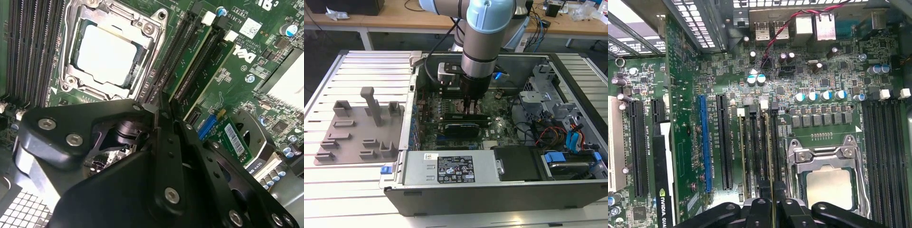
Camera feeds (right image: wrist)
**Question:** what is distance of the point at column 845, row 132 to the camera
**Answer:** 0.188 m

**Question:** Say the depth of the CPU socket at pixel column 828, row 183.
**Answer:** 0.179 m

**Question:** how far away is the ram at pixel column 769, row 152 from the camera in this shot
**Answer:** 0.163 m

**Question:** For my depth test, please say which of the point at column 738, row 77 and the point at column 795, row 220 is the farther object.
**Answer:** The point at column 738, row 77

**Question:** How much distance separates the camera from the point at column 847, row 47?
**Answer:** 0.191 m

**Question:** Need to know if the point at column 738, row 114 is further from the camera than the point at column 897, row 54. (yes/no)
**Answer:** No

